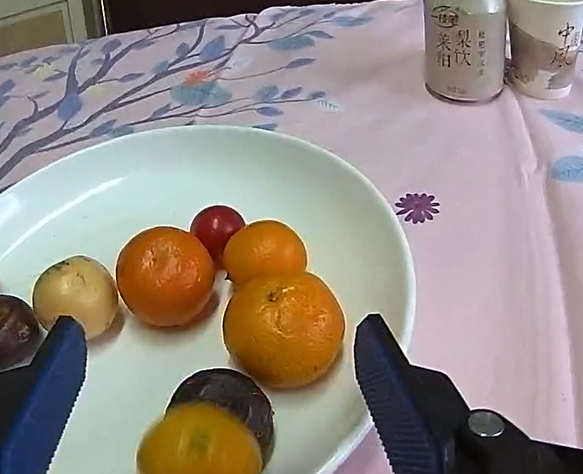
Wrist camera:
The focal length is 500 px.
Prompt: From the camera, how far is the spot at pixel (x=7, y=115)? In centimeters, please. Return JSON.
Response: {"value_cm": 44.0}

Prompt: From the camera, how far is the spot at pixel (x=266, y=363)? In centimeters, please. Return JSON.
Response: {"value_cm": 18.2}

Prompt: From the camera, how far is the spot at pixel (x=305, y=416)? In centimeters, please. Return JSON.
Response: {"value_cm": 18.8}

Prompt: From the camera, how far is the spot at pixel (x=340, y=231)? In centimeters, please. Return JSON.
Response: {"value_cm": 25.0}

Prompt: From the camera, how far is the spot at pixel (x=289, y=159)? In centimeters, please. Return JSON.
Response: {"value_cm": 28.4}

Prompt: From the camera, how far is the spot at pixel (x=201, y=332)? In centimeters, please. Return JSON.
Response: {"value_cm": 22.7}

